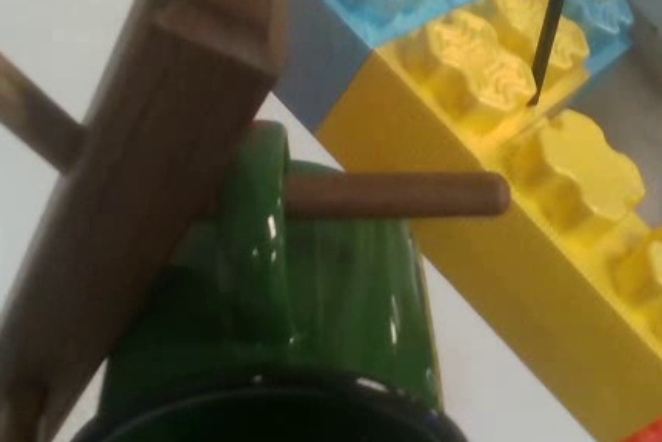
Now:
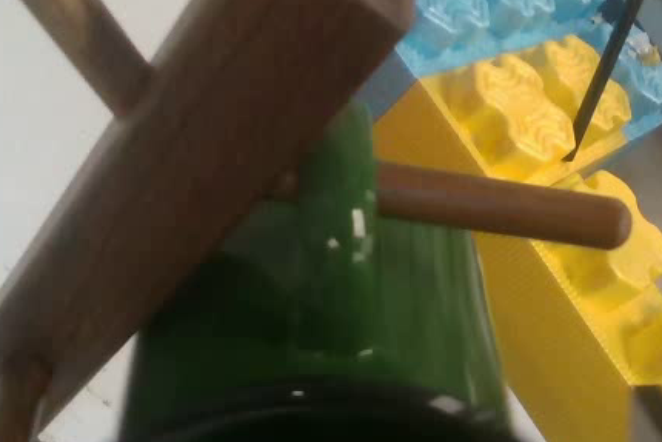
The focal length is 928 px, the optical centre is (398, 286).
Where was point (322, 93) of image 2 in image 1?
[223, 133]
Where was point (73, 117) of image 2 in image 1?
hidden
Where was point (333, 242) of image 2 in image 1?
[254, 248]
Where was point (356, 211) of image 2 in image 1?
[270, 219]
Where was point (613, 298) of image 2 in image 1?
[593, 232]
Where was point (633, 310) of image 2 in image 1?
[615, 240]
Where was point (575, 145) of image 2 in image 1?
[536, 89]
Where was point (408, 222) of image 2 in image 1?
[324, 222]
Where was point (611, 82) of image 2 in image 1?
[564, 20]
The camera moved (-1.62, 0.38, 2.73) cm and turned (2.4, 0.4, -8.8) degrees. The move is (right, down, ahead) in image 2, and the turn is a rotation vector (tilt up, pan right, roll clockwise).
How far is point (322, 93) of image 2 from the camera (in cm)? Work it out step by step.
In image 1: (223, 133)
Lens distortion: small
With the camera's turn undone = (223, 133) rotated by (-2.4, -0.4, 8.8) degrees = (240, 147)
Shift in x = 240 - 322 = -82 px
Pixels from centre = 240 - 398 = -158 px
Depth = (focal length * move right - pixels from centre * move ahead) / shift = (928 * (-1.62) - (-158) * 2.73) / (-82) = (-1503.36 - (-431.34)) / (-82) = -1072.02 / (-82) = 13.1 cm
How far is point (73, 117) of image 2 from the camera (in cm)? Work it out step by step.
In image 1: hidden, so can't triangulate
Estimated depth ≈ 47.9 cm
